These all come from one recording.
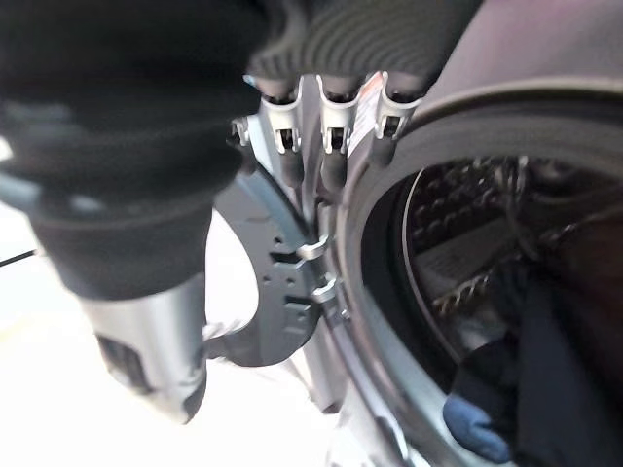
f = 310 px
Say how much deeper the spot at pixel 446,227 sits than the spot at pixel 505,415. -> approx. 26.1 cm
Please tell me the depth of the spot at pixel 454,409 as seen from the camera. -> approx. 31.3 cm
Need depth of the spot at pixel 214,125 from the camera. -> approx. 6.2 cm
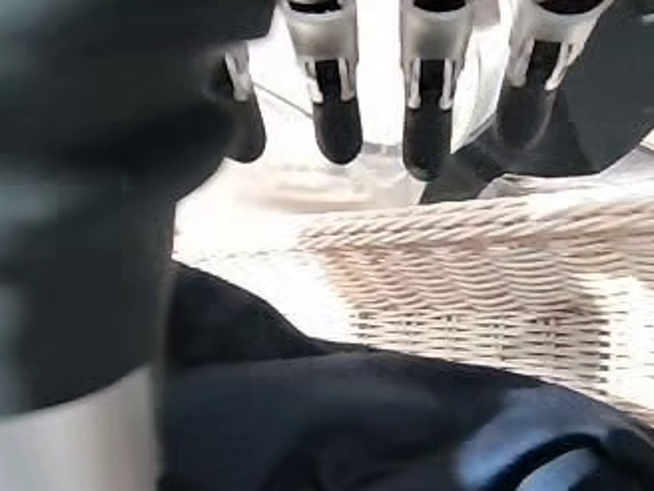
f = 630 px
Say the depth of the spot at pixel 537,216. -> approx. 25.6 cm
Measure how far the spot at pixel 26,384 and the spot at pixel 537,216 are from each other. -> approx. 22.9 cm
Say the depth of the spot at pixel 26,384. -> approx. 5.9 cm
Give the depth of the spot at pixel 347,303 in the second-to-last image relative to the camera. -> approx. 35.6 cm
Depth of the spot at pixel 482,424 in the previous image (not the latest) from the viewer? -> approx. 29.2 cm
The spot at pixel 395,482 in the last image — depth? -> approx. 16.1 cm
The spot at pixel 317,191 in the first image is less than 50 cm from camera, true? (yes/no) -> yes
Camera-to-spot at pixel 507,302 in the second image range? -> approx. 30.6 cm
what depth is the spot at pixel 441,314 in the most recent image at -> approx. 33.4 cm
